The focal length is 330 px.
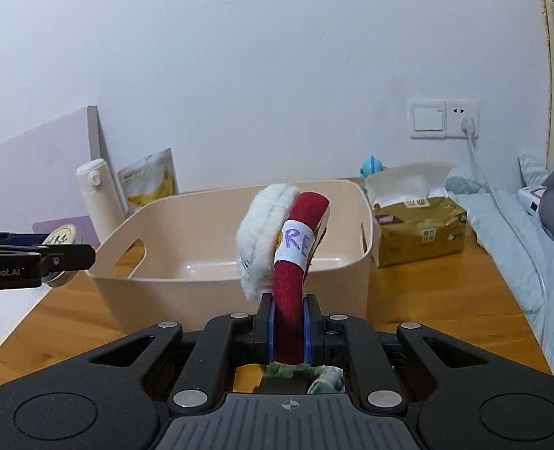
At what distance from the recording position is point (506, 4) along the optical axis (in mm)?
492

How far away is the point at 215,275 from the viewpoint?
0.476 m

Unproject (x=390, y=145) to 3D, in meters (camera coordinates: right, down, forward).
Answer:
(0.259, -0.183, 0.713)

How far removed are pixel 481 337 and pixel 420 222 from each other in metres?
0.172

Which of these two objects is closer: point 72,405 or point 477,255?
point 72,405

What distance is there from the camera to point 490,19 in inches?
20.62

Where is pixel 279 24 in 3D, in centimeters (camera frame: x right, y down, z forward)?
(0.2, -43.8, 62.5)

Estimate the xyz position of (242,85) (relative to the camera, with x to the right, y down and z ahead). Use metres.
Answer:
(-0.081, -0.318, 0.703)

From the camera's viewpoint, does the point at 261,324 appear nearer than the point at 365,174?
Yes

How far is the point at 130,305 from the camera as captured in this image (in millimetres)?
299

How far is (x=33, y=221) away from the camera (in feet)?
2.865

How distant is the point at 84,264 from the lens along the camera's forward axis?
197 millimetres

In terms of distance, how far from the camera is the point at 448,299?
0.351m

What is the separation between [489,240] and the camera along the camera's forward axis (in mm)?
423

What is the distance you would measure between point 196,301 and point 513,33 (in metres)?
0.839

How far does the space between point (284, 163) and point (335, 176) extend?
12.4cm

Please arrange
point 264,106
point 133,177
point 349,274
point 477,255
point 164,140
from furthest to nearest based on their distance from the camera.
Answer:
point 164,140
point 264,106
point 133,177
point 477,255
point 349,274

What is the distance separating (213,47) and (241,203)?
1.453 ft

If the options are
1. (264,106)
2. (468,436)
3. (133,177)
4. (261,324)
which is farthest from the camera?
(264,106)

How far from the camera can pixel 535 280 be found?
36.7 centimetres

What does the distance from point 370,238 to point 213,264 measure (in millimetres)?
285

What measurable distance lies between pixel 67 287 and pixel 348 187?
51.0 cm

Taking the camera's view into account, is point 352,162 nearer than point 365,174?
No
